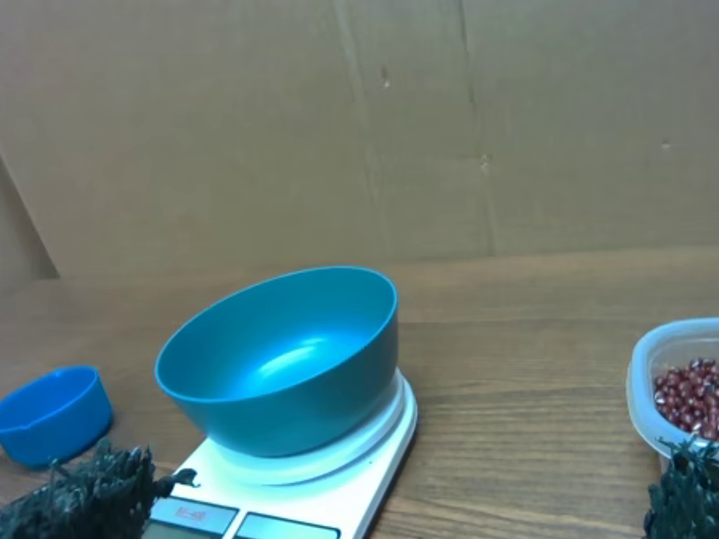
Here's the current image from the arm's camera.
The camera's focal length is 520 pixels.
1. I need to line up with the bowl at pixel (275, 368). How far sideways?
11.1 cm to the left
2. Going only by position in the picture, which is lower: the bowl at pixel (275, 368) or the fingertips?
the fingertips
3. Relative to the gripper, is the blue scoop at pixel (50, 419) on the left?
yes
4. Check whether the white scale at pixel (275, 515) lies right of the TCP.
no
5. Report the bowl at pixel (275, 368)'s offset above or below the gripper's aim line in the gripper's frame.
16.2 cm down
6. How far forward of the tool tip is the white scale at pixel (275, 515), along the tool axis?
around 15.2 cm
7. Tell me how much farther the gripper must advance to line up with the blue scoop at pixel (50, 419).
around 25.9 cm
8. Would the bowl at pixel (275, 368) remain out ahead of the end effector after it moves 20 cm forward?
yes
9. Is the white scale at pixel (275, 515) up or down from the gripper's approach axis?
down
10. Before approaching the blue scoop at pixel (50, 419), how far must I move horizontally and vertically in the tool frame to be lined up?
29.1 cm to the left, 19.8 cm down
